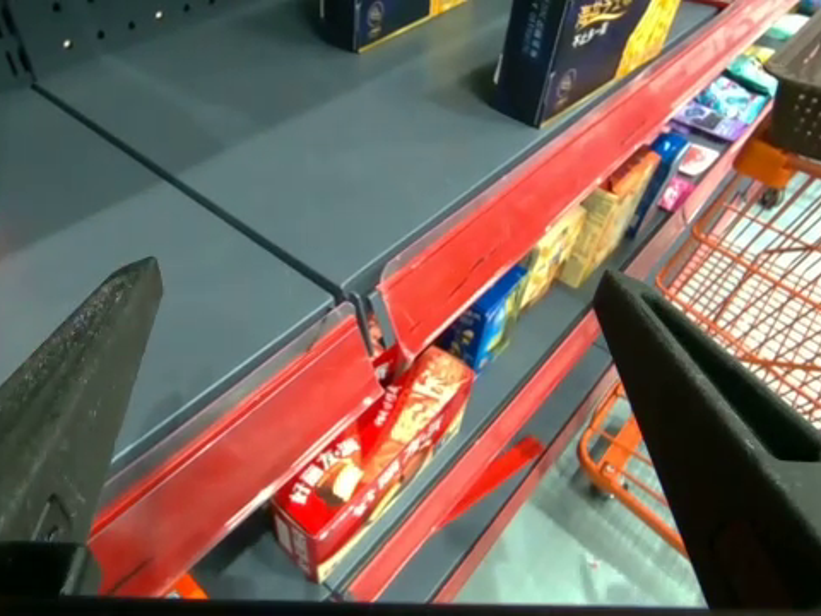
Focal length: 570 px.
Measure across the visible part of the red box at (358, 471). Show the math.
Actual span ≈ 25.4 cm
Endpoints: (288, 550), (458, 361)
Span in pixels = √((458 - 288)² + (550 - 361)²) = 254 px
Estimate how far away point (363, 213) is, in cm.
27.6
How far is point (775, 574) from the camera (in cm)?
7.5
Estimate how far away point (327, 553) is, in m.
0.52
